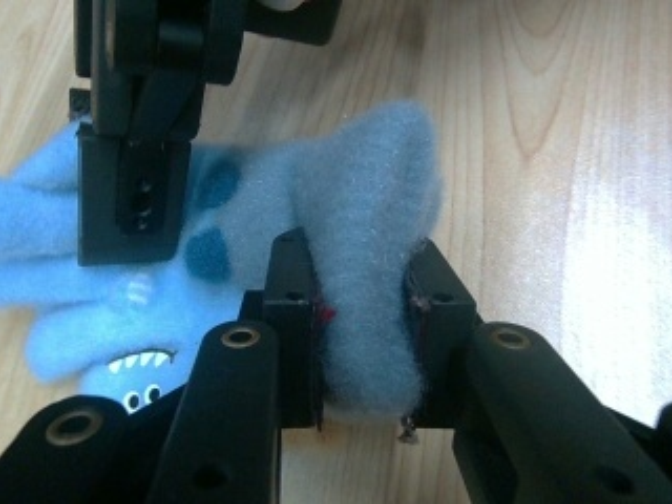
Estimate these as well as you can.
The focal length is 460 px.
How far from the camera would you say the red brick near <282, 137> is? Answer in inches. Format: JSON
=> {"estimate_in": null}
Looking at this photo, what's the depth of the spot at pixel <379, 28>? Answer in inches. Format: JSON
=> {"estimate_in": 6.5}
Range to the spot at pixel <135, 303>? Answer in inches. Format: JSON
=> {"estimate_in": 4.1}
